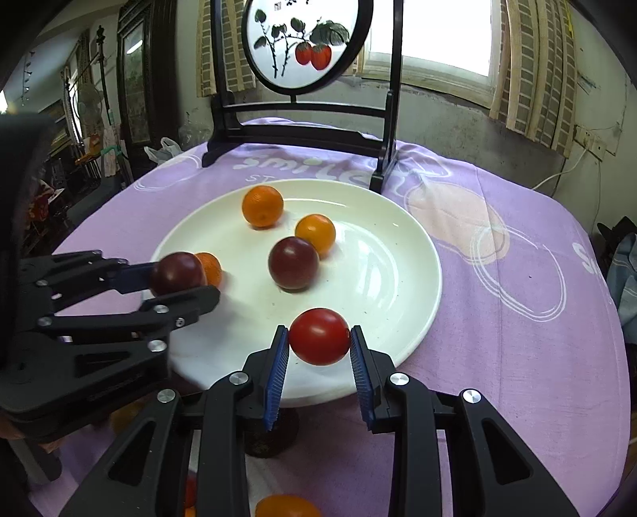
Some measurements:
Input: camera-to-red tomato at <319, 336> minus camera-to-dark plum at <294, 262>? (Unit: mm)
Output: -70
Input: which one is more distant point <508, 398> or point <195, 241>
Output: point <195, 241>
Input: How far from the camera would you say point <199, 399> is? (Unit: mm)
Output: 69
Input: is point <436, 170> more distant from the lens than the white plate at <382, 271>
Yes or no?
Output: yes
